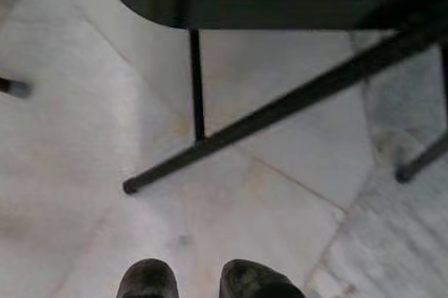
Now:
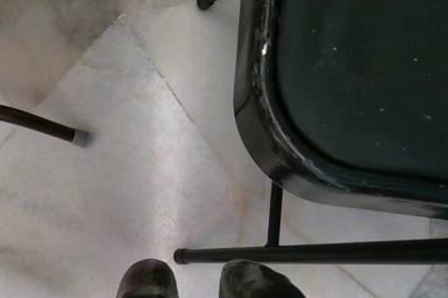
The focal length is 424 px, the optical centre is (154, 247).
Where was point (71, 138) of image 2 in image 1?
[7, 87]
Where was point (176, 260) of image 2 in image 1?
[126, 191]
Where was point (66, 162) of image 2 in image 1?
[8, 115]
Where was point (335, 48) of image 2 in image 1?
out of view
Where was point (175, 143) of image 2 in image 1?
[110, 82]
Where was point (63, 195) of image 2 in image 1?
[10, 146]
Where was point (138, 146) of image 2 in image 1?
[76, 90]
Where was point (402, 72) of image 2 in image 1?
out of view
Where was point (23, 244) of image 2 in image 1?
out of view
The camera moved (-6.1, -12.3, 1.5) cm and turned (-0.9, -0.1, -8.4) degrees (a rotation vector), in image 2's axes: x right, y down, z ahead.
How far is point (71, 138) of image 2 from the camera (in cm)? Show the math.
In image 1: (7, 87)
Lens distortion: small
Corrected for the turn = (7, 87) rotated by (0.9, 0.1, 8.4) degrees = (32, 60)
Shift in y = 60 - 138 = -78 px
Pixels from centre = 60 - 247 = -187 px
Depth = (focal length * move down - pixels from centre * move ahead) / shift = (424 * (-12.3) - (-187) * 1.5) / (-78) = (-5215.2 - (-280.5)) / (-78) = -4934.7 / (-78) = 63.3 cm
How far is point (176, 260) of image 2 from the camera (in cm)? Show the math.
In image 1: (126, 191)
Lens distortion: small
Corrected for the turn = (126, 191) rotated by (0.9, 0.1, 8.4) degrees = (136, 181)
Shift in y = 181 - 260 = -79 px
Pixels from centre = 181 - 247 = -66 px
Depth = (focal length * move down - pixels from centre * move ahead) / shift = (424 * (-12.3) - (-66) * 1.5) / (-79) = (-5215.2 - (-99)) / (-79) = -5116.2 / (-79) = 64.8 cm
